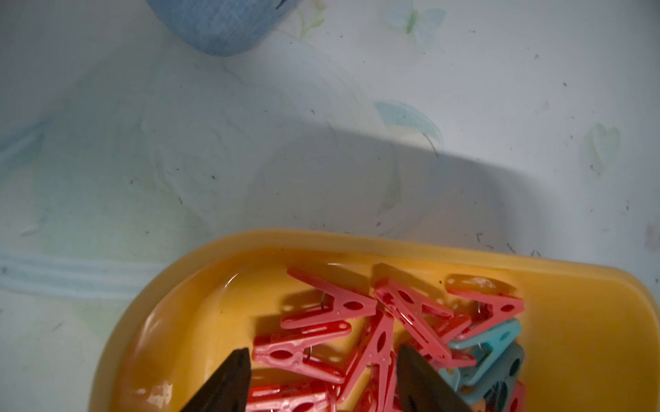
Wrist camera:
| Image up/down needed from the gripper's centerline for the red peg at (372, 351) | Down |
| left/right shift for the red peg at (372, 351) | Right: 2.9 cm |
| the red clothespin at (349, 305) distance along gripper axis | 3.8 cm |
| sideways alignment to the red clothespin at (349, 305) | Right: 1.5 cm |
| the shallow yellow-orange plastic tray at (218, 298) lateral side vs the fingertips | Left |
